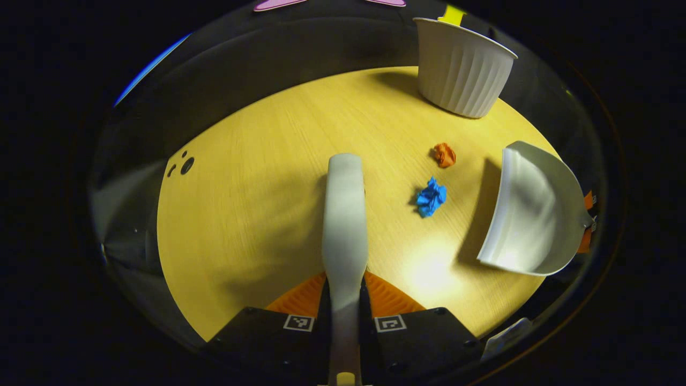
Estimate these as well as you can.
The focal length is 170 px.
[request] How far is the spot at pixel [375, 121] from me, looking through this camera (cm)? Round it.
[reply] 23 centimetres.
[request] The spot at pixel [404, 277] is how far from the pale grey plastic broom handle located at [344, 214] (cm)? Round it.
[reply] 11 centimetres.
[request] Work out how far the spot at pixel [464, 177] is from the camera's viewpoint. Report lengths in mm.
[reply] 182 millimetres.
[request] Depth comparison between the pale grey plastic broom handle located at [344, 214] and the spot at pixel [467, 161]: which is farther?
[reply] The spot at pixel [467, 161].
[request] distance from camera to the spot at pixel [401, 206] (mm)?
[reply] 180 millimetres.
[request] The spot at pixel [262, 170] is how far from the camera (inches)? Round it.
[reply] 9 inches.
